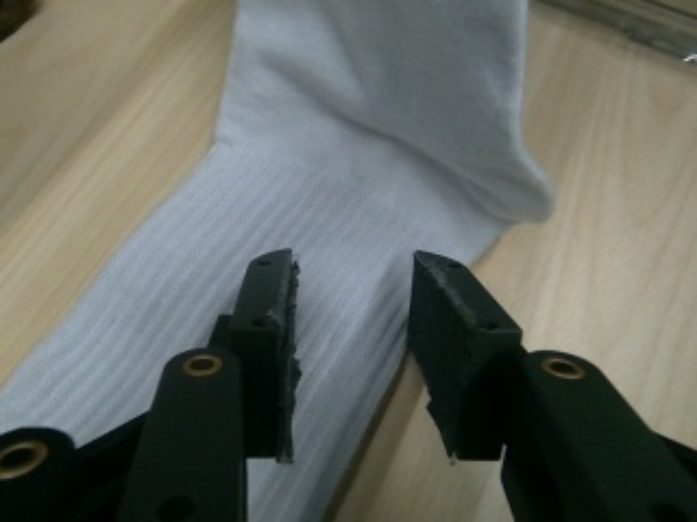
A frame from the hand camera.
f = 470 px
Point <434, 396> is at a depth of 8.5 centimetres.
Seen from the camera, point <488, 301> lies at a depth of 7.9 centimetres.
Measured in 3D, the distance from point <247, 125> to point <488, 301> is 8.0 centimetres.
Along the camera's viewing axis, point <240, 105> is 12.7 centimetres out.
